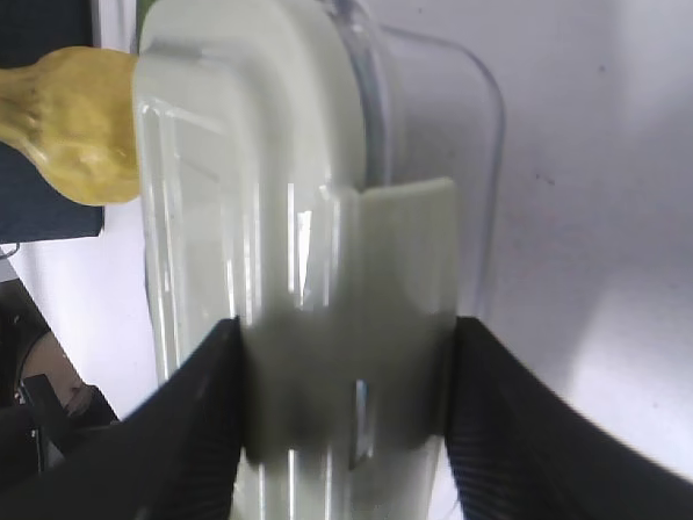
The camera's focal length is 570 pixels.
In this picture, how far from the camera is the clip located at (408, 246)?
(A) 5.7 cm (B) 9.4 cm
B
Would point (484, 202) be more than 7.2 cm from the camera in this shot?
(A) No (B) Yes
B
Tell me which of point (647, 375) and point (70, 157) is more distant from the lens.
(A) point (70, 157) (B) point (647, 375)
A
